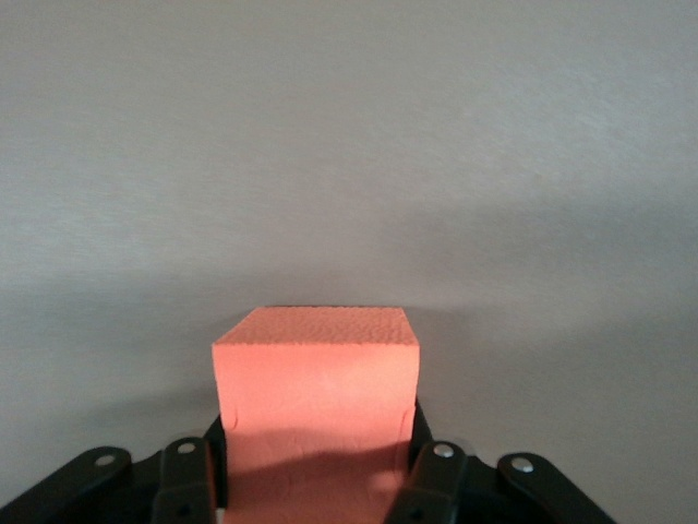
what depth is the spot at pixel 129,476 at about 11.0 centimeters
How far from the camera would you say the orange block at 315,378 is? about 12.3 centimeters
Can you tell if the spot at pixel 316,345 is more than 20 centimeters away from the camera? no
